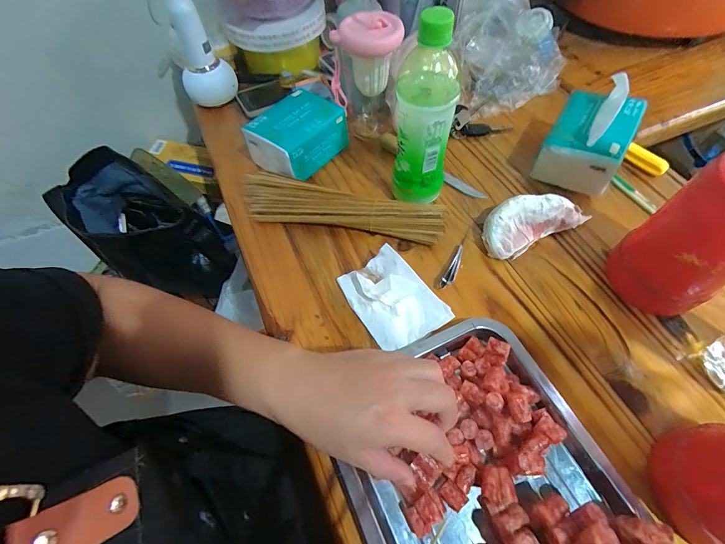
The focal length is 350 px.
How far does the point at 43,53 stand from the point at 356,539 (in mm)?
1009

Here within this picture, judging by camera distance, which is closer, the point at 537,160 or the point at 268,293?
the point at 268,293

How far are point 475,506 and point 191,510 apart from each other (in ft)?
0.767

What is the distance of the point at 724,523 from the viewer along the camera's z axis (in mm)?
238

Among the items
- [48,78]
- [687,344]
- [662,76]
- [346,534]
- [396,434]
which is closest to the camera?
[396,434]

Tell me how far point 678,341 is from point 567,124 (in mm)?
276

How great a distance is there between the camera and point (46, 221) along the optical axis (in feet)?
2.862

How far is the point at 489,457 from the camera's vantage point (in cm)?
30.7

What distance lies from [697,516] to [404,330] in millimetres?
260

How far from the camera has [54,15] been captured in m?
0.639

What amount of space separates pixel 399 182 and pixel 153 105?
2.215 ft

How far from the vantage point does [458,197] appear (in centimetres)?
47.8

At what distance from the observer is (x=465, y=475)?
0.291 meters

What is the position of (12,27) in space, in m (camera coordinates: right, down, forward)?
(-0.664, -0.463, 0.659)

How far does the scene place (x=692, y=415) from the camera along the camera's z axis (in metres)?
0.320

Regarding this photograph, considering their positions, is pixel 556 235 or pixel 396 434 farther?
pixel 556 235

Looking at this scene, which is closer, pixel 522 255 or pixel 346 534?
pixel 346 534

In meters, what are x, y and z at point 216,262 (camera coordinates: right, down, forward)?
(-0.311, -0.021, 0.742)

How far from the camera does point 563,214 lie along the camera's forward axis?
0.421m

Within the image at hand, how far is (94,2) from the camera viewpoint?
1.951 feet

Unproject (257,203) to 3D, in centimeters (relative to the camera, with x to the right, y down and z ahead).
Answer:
(-13.8, -9.0, 45.6)

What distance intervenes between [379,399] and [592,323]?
27.4 cm

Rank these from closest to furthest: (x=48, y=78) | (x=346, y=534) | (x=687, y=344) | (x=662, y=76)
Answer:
(x=346, y=534), (x=687, y=344), (x=662, y=76), (x=48, y=78)
